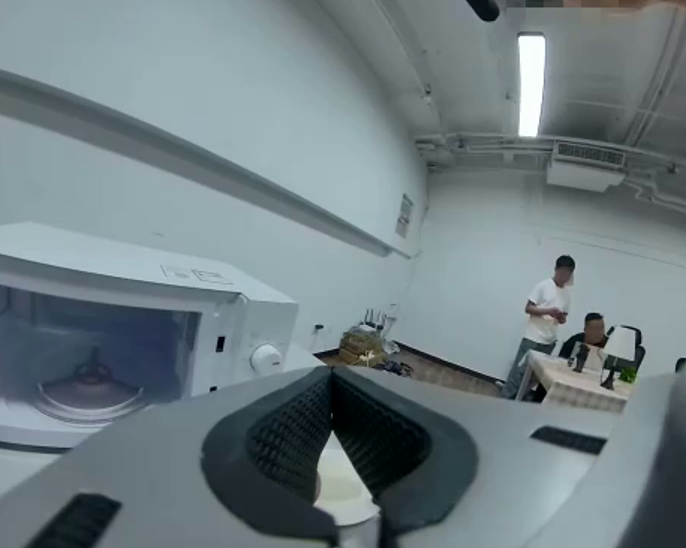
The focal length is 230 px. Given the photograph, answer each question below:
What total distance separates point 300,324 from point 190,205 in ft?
4.47

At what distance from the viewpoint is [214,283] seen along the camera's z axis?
271 millimetres

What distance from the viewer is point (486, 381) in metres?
2.80

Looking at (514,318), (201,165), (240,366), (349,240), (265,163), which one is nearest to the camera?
(240,366)

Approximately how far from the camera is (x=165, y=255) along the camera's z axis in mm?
354

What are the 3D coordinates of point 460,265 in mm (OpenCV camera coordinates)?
(1731, -106, 3155)

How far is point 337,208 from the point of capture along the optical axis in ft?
6.10

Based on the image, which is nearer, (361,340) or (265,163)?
(265,163)

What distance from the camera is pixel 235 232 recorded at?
1.36 meters

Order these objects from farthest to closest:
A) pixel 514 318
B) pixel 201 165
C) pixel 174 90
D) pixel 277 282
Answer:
1. pixel 514 318
2. pixel 277 282
3. pixel 201 165
4. pixel 174 90

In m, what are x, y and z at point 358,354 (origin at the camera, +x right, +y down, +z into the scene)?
(0.177, 0.880, 2.425)

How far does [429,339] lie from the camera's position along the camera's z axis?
129.61 inches

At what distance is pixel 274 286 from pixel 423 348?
2.59m

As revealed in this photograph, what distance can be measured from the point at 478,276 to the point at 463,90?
239.6cm

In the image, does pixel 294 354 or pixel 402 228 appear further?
pixel 402 228

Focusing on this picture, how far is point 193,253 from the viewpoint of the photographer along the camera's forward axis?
117.1 cm

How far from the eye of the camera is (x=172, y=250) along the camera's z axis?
42.11 inches

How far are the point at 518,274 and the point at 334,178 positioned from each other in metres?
2.80

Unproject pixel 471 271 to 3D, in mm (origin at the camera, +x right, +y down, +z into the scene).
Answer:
(1851, -16, 3066)

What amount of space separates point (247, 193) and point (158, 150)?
1.992 feet

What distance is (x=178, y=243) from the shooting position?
3.564ft

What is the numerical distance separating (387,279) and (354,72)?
8.374 feet

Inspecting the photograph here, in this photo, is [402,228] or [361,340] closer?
[361,340]
